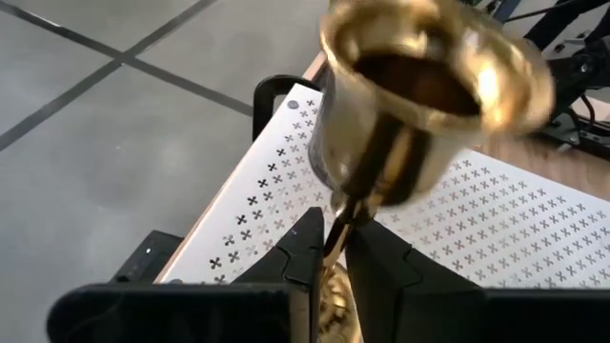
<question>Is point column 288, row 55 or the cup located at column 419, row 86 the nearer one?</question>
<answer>The cup located at column 419, row 86 sits closer.</answer>
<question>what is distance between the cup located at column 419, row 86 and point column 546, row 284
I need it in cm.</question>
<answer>Somewhere around 19.9 cm.</answer>
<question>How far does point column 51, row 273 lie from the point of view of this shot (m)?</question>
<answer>Around 1.078 m.</answer>
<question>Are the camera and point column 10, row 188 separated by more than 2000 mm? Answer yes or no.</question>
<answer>No</answer>
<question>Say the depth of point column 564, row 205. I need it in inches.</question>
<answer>Roughly 9.6 in.</answer>
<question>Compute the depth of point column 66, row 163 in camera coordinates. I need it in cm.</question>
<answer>133.7 cm.</answer>
